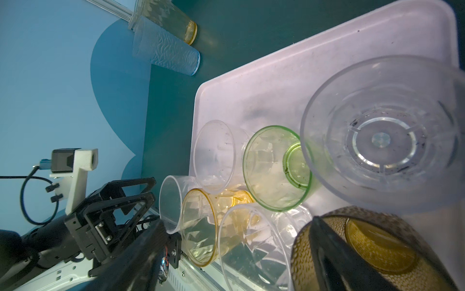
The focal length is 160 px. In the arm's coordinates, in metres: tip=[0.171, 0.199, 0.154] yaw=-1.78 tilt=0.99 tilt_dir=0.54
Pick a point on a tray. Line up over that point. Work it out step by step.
Tray: at (260, 95)
Where the gripper would land: (289, 206)
Gap right in the picture ≈ -0.077 m
Gap up in the picture ≈ 0.141 m
Picture right, in the arm's axes = (cos(yaw), sin(yaw)) = (cos(-1.78), sin(-1.78)) = (-0.208, -0.978)
Picture up, in the arm's axes = (-sin(yaw), cos(yaw)) = (0.978, -0.208)
Move = gap right × picture right + gap up × picture up = -0.077 × (-0.208, -0.978) + 0.141 × (0.978, -0.208) = (0.154, 0.046) m
New position = tip + move = (0.171, 0.199) + (0.154, 0.046) = (0.325, 0.245) m
Length of the move = √(0.154² + 0.046²) = 0.161 m
Lined up before moving (within 0.02 m)? 0.161 ≥ 0.02, so no
